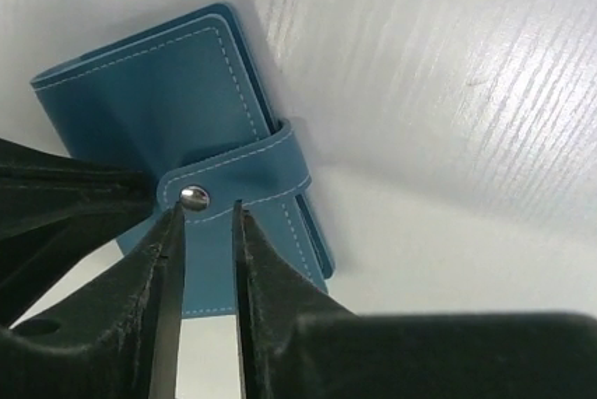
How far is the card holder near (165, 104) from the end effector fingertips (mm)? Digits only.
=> 45
